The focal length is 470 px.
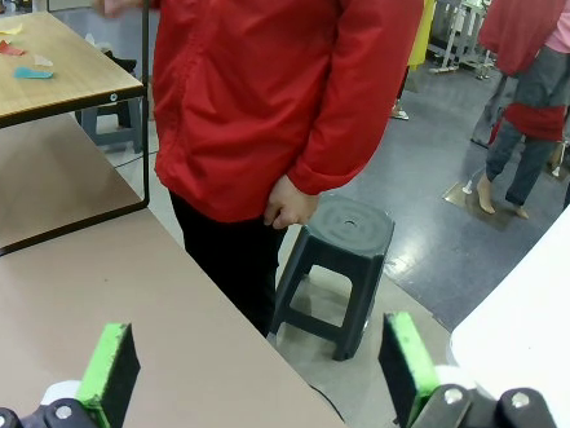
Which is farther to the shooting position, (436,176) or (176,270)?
(436,176)

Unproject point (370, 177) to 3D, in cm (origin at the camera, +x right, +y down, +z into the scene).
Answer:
(44.9, -18.7, 240.9)

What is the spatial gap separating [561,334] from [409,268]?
139.6cm

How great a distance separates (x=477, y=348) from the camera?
18.40 inches

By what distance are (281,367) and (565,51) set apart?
2.10 m

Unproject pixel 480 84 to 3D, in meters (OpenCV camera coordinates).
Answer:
(1.955, -1.250, 4.217)

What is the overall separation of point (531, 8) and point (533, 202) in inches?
46.62

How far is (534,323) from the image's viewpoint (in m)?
0.51

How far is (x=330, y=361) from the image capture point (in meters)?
1.41

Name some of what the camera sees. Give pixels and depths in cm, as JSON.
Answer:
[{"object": "round black stool", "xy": [343, 229], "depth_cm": 133.3}]

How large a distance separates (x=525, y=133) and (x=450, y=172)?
585mm

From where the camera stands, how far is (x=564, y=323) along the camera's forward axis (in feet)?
1.69

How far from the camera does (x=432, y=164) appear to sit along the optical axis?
2634 millimetres

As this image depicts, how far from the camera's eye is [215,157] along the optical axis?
2.081 ft

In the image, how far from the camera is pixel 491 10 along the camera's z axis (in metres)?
1.94

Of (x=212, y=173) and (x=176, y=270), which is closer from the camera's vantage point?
(x=176, y=270)

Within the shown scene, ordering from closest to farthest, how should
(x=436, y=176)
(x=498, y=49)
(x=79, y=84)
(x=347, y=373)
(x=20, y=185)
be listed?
(x=79, y=84)
(x=20, y=185)
(x=347, y=373)
(x=498, y=49)
(x=436, y=176)

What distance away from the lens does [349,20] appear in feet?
1.65
